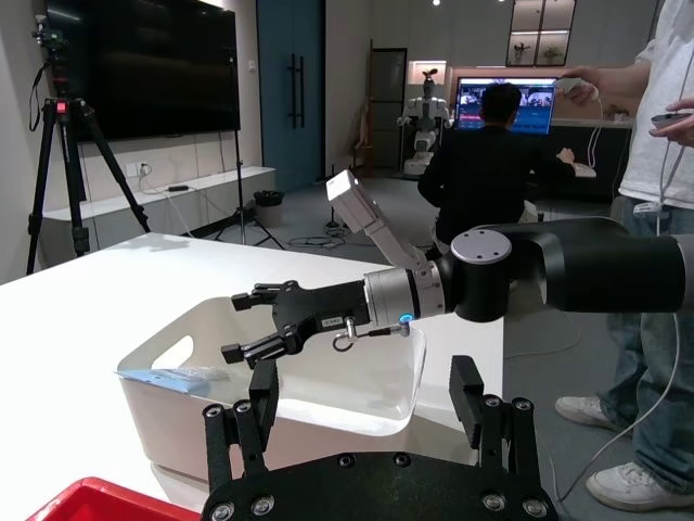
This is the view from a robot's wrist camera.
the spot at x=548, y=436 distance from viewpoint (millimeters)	1401
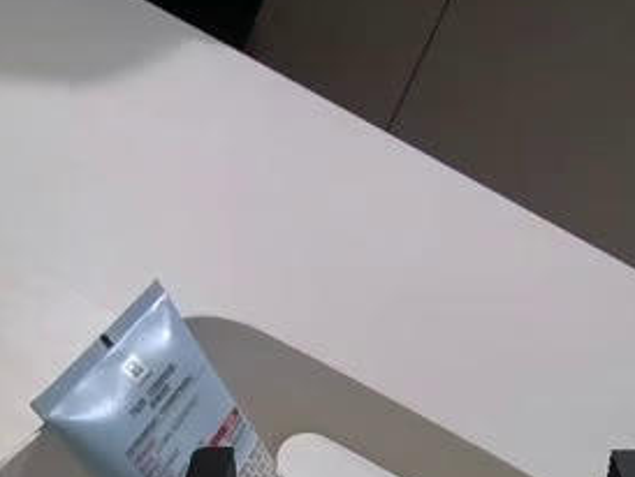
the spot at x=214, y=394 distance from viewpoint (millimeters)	334
